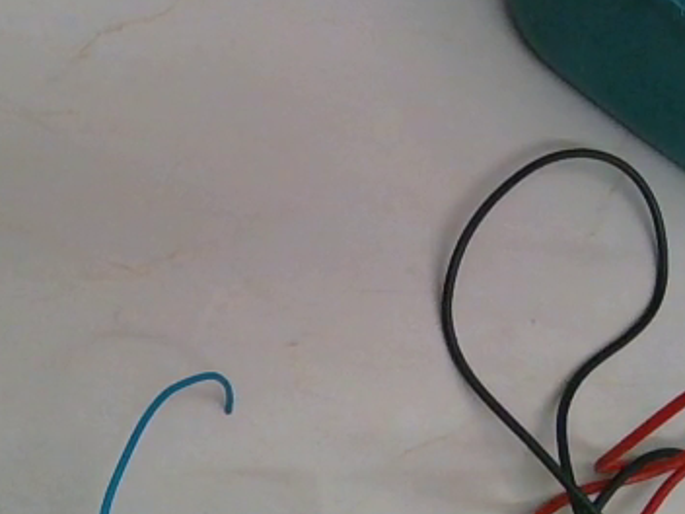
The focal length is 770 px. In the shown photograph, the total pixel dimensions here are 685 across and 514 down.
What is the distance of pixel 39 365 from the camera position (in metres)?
0.19

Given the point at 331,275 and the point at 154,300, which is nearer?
the point at 154,300

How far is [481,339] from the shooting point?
0.24m

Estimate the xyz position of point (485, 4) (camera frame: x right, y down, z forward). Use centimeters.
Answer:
(5.2, -9.2, 27.8)

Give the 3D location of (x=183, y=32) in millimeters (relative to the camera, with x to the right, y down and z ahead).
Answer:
(-49, -69, 232)

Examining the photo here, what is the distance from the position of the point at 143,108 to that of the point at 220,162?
0.090 feet

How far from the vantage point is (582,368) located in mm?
251

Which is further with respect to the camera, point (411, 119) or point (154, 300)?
point (411, 119)

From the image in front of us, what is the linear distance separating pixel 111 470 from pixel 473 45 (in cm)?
18.4

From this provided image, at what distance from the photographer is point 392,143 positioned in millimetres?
248

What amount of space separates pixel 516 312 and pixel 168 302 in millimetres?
111

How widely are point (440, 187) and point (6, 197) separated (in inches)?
5.18

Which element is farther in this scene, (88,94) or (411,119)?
(411,119)

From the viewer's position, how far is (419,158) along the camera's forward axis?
9.87 inches

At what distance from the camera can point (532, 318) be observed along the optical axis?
25.0 cm

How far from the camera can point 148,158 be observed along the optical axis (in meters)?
0.22

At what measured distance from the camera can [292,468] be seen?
20.9 centimetres
